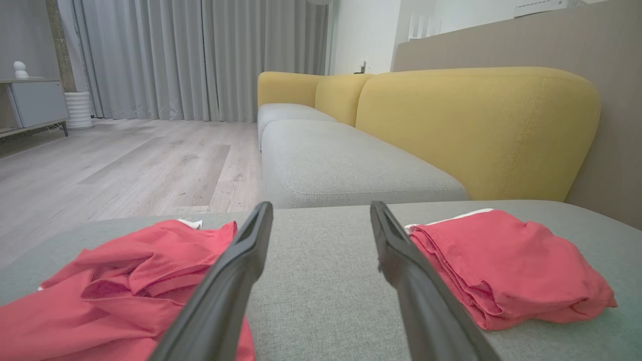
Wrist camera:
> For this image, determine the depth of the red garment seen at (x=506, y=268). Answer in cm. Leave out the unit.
23.8
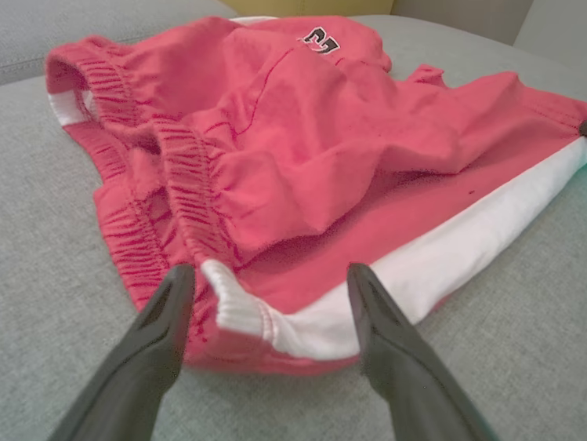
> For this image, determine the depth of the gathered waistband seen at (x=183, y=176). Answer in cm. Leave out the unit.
13.9
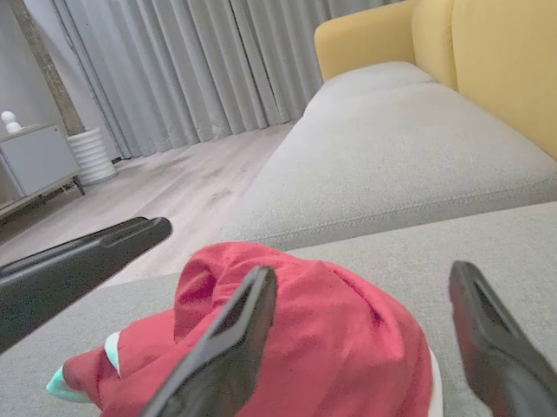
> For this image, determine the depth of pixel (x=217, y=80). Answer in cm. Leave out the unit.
377.3
